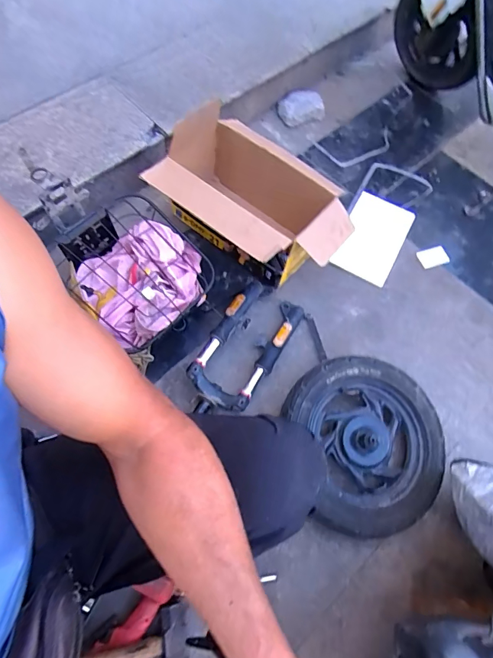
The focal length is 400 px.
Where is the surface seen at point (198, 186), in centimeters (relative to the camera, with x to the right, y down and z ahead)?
(-11.2, -33.3, 94.0)

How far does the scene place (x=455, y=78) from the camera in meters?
1.524

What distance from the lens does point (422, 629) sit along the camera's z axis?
51.1cm

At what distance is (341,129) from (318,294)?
666 millimetres

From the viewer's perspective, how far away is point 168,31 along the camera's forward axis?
49.89 inches

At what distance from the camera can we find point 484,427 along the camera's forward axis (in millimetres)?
1003

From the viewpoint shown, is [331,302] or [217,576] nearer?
[217,576]

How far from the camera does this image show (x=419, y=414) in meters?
0.902

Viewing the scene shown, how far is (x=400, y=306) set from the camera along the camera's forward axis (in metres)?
1.104

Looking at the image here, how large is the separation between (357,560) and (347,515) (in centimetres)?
12.6

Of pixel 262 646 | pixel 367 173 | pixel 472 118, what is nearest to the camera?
pixel 262 646

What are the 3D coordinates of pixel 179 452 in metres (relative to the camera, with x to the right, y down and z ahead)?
(-0.062, 0.116, 0.375)

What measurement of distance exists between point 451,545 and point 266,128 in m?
1.277

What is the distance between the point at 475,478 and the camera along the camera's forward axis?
2.422 ft

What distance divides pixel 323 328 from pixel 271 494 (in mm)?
726

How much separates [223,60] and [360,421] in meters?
1.116

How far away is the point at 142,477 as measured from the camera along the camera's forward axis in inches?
14.61

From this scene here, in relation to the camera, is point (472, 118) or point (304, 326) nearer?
point (304, 326)

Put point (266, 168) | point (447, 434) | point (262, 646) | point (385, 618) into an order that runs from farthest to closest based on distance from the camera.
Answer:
point (266, 168) > point (447, 434) > point (385, 618) > point (262, 646)

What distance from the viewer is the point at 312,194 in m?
1.065

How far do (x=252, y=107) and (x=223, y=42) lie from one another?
7.78 inches

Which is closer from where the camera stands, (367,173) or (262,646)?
(262,646)

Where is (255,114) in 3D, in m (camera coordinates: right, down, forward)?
(0.029, -0.730, 1.366)
